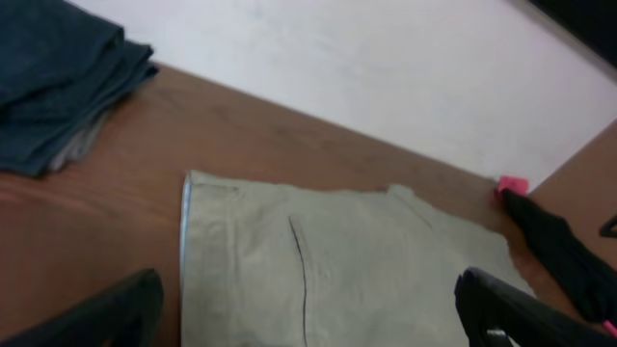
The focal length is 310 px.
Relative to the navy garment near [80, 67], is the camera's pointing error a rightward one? yes
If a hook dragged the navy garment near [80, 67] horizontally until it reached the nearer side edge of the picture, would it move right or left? left
